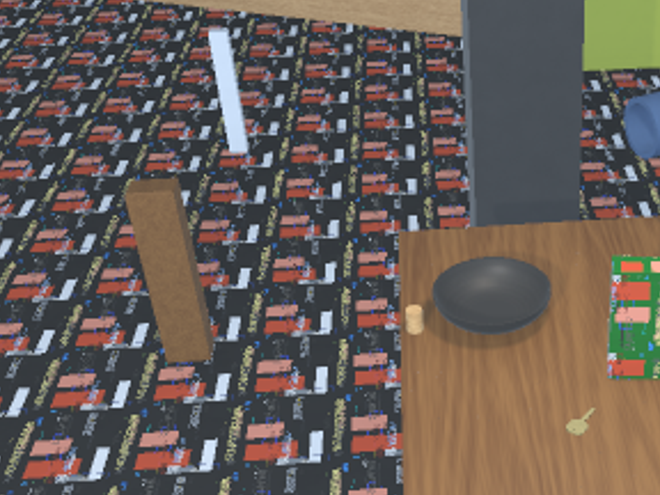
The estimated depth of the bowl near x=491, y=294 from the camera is 1.6 m.
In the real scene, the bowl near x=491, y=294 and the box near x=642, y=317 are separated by 0.3 m, point to point.
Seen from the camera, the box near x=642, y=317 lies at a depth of 1.3 m.
